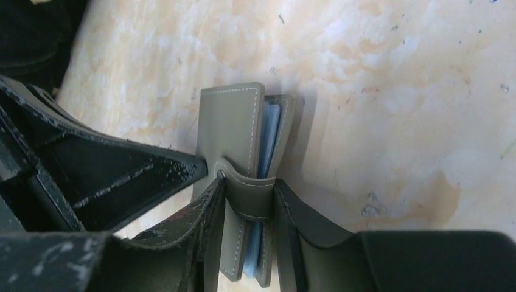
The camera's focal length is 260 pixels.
The left/right displacement of the card holder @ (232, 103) relative to the tool tip is 0.4 inches left.
The along-axis distance from the fingertips to the card holder works out to 1.4 inches.
